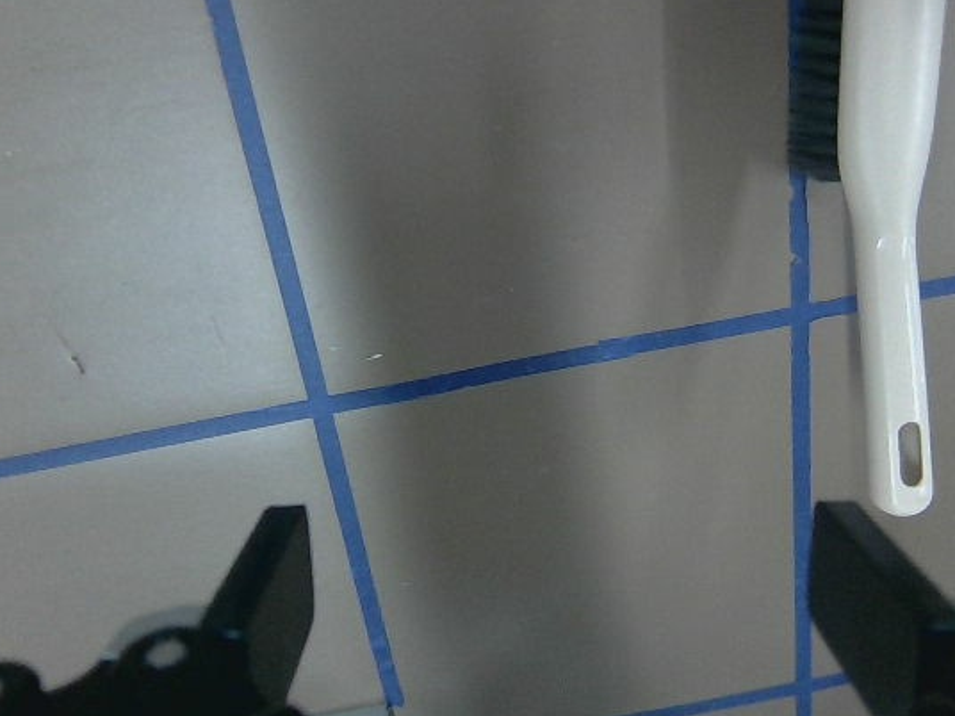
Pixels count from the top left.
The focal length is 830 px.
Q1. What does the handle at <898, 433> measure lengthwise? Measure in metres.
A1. Approx. 0.118 m.

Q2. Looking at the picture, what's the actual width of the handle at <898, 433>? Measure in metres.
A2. Approx. 0.024 m.

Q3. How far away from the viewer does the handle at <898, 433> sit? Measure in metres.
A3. Approx. 0.350 m.

